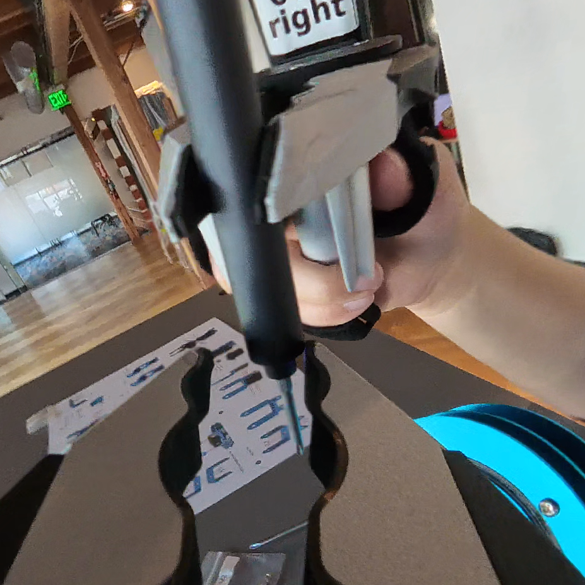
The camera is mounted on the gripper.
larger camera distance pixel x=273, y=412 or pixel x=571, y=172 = Pixel x=571, y=172
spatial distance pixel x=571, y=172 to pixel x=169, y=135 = 3.05 meters
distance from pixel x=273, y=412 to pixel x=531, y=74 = 2.85 meters
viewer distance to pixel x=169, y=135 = 0.16 meters
